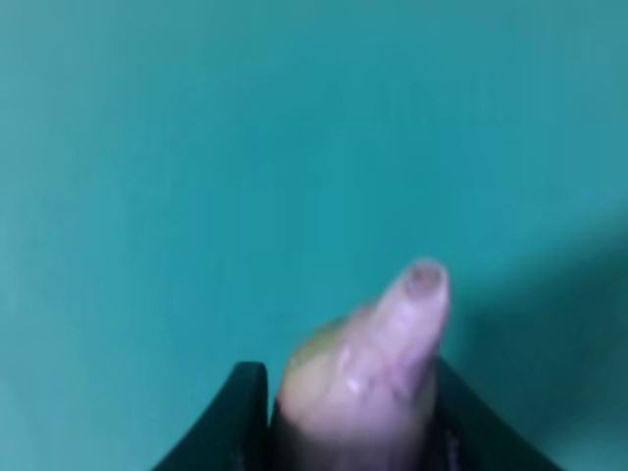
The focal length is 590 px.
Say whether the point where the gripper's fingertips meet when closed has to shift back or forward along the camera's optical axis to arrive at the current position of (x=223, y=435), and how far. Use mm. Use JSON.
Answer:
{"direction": "back", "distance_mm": 28}

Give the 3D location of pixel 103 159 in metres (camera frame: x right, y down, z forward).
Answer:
(-0.068, -0.026, 0.195)

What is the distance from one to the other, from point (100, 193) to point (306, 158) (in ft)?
0.24

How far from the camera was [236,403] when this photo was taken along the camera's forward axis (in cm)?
10.2

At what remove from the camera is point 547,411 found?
18.1 cm

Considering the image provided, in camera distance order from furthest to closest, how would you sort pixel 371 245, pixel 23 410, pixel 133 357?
pixel 23 410 → pixel 133 357 → pixel 371 245

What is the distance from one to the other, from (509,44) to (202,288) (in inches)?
4.72

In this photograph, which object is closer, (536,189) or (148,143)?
(536,189)

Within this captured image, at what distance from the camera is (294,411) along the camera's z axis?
0.10 metres

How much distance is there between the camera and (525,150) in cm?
16.1

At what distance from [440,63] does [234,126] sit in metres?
0.06

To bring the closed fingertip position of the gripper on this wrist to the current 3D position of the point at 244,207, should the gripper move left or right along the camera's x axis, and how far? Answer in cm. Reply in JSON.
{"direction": "left", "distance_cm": 2.6}

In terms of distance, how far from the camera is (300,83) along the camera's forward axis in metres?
0.17

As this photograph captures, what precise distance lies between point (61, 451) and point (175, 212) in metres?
0.12

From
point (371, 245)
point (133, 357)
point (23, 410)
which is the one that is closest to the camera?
point (371, 245)

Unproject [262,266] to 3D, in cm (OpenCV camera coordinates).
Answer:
(-1.6, 0.9, 19.2)

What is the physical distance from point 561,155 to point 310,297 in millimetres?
85

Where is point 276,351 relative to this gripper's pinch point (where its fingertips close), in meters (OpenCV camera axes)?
(-0.017, 0.007, 0.081)

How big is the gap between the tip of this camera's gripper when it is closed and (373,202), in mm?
71

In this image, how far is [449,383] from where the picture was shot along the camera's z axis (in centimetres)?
10.4

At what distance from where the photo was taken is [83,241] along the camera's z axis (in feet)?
0.68

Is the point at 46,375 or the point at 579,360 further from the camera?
the point at 46,375

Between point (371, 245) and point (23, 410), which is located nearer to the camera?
point (371, 245)

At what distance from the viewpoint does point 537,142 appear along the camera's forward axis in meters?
0.16

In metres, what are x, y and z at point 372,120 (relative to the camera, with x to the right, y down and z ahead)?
(0.017, -0.034, 0.169)

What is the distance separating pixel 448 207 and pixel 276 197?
5.2 cm

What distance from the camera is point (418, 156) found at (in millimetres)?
169
